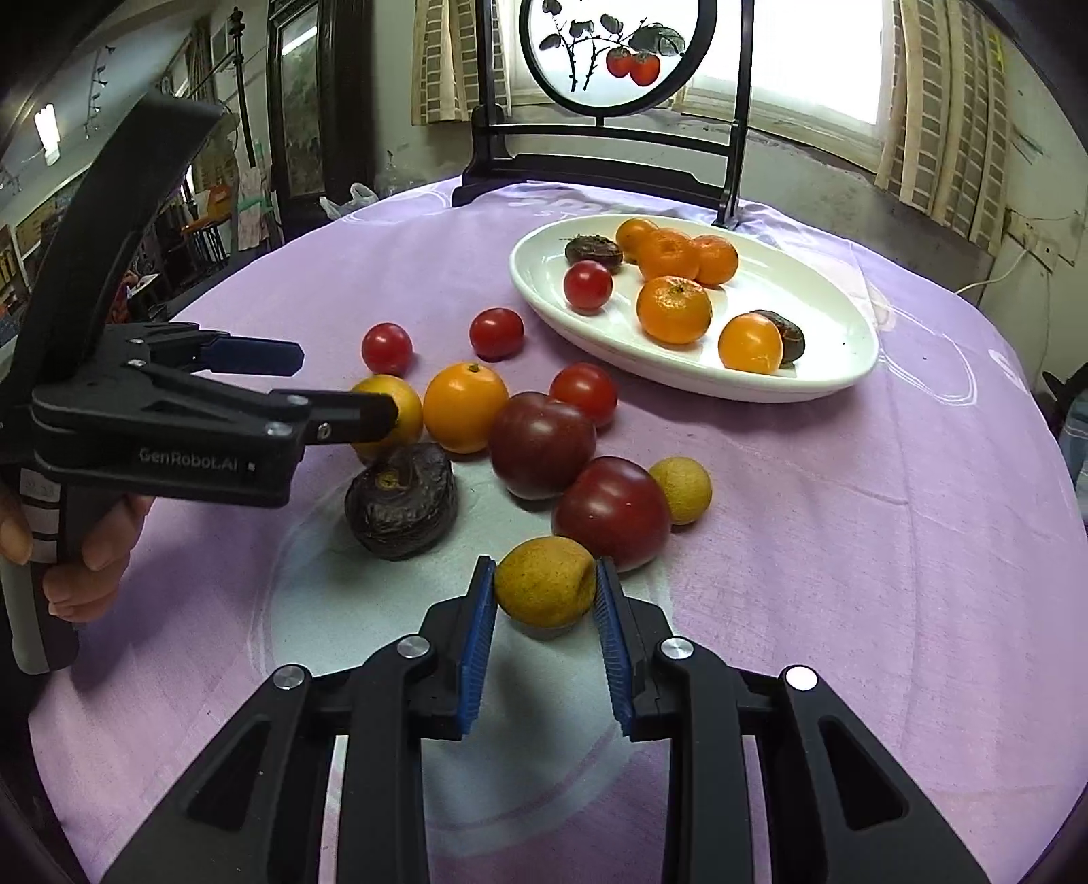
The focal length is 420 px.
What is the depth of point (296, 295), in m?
0.31
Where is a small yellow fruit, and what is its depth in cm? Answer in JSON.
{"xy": [681, 477], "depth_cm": 14.7}
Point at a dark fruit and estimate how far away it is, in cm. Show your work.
Location: (542, 440)
Edge pixels: (506, 486), (568, 404)
Span in the image = sqrt((568 - 506)^2 + (486 - 404)^2) = 103 px
True span ≈ 3.8 cm
Depth = focal length * true span / span in the image = 420 * 3.8 / 103 = 15.5 cm
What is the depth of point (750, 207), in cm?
45.1
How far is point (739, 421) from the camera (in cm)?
19.4
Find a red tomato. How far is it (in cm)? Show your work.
Location: (583, 385)
Edge pixels: (560, 372), (615, 408)
Span in the image = sqrt((615 - 560)^2 + (408 - 372)^2) = 66 px
True span ≈ 2.9 cm
Depth = focal length * true span / span in the image = 420 * 2.9 / 66 = 18.5 cm
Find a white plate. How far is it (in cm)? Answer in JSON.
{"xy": [772, 281], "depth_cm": 28.8}
